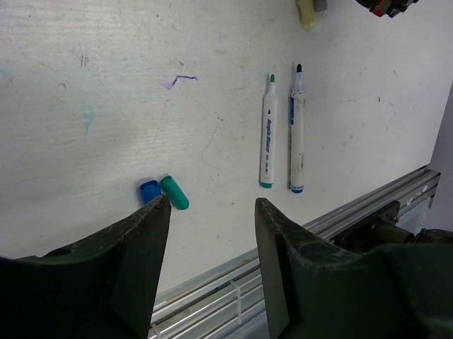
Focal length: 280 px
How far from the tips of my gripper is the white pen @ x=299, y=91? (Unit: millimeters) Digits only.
174
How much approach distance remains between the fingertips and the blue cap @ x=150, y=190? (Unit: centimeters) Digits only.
3.9
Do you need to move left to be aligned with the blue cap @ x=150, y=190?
yes
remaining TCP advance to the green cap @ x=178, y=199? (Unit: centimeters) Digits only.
4.4
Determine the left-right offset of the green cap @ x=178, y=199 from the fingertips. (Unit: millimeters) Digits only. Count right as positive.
-30
